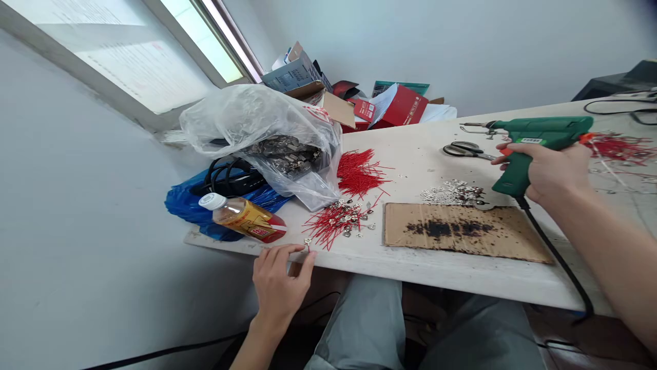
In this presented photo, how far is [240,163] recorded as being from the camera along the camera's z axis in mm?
388

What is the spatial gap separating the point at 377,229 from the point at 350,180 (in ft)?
0.573

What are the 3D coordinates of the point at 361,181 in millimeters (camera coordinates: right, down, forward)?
(84, -16, 417)

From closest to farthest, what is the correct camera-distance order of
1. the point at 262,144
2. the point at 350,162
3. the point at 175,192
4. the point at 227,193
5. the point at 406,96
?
the point at 175,192 → the point at 227,193 → the point at 262,144 → the point at 350,162 → the point at 406,96

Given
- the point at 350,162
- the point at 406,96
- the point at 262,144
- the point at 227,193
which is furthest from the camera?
the point at 406,96

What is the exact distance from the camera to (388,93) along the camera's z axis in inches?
38.75

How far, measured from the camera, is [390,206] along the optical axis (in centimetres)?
34.1

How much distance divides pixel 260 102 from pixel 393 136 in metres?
0.421

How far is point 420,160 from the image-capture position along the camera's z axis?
0.425 m

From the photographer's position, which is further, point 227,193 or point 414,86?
point 414,86

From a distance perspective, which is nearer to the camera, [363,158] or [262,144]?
[262,144]

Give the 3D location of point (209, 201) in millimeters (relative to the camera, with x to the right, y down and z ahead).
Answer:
(-173, 29, 240)

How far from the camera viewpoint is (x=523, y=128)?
0.863ft

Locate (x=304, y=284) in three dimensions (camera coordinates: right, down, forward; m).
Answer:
(-0.036, 0.199, 0.250)

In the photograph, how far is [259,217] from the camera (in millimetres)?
294

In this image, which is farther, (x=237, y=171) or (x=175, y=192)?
(x=237, y=171)

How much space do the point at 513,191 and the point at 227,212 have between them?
45.7 centimetres

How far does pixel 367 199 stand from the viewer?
378mm

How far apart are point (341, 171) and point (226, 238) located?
35.0 centimetres

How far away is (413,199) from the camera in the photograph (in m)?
0.343

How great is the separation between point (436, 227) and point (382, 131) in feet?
1.546

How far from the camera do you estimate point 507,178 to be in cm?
27.3

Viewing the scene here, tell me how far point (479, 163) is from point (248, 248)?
581 millimetres
